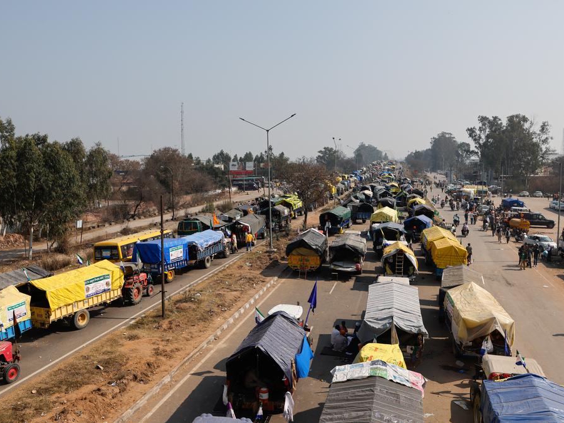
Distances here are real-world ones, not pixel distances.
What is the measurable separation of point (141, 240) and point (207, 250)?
4.03 meters

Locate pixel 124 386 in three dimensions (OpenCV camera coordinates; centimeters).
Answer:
(-441, 491, 1286)

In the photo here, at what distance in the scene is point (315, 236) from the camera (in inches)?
1080

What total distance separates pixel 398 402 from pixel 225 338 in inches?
358

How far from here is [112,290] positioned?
1928cm

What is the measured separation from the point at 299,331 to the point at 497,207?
5581 cm

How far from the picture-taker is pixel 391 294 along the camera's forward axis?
15935 millimetres

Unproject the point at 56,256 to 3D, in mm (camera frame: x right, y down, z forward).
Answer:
(-15077, 3015, 30607)

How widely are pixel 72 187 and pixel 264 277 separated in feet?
56.5

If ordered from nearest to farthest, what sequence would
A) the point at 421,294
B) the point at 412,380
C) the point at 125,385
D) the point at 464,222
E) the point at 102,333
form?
the point at 412,380 → the point at 125,385 → the point at 102,333 → the point at 421,294 → the point at 464,222

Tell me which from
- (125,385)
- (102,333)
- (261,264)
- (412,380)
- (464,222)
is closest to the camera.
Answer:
(412,380)

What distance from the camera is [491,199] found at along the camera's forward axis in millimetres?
72881

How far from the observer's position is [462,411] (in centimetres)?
1164

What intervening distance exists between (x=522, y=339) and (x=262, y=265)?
1572 cm

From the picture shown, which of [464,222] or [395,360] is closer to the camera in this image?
[395,360]

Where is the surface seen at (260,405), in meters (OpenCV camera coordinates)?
(-0.51, 4.60, 10.93)

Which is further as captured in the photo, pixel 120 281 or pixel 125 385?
pixel 120 281

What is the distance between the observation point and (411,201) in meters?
47.9

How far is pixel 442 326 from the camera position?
18.0 metres

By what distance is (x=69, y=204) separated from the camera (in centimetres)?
3357

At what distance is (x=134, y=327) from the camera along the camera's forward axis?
58.1 ft

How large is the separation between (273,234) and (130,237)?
15.7 metres

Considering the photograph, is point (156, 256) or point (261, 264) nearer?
point (156, 256)
